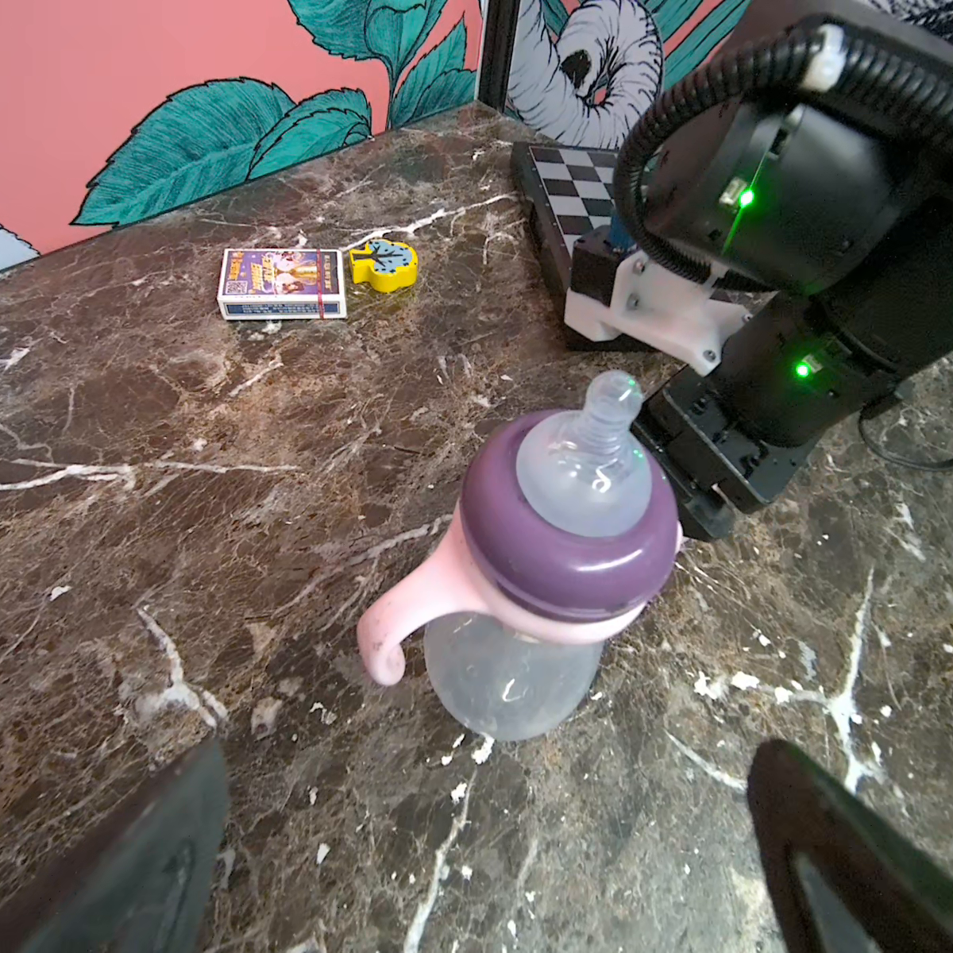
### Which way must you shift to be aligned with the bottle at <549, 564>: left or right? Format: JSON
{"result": "right"}

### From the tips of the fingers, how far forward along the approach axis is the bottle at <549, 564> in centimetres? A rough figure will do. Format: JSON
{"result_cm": 5}

